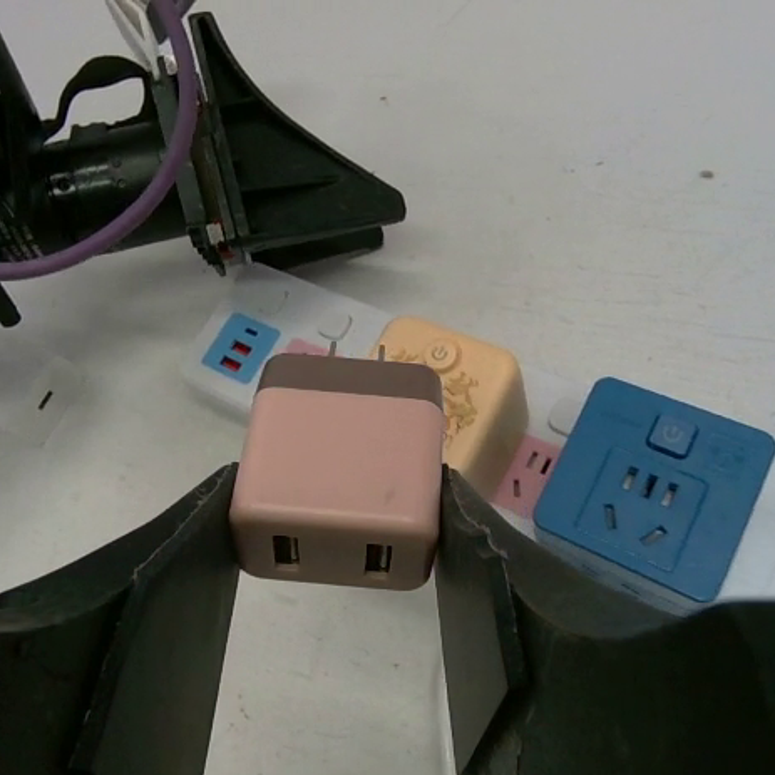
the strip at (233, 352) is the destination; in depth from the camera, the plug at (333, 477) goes farther
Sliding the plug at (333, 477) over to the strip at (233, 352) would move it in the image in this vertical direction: up.
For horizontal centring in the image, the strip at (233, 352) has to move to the right.
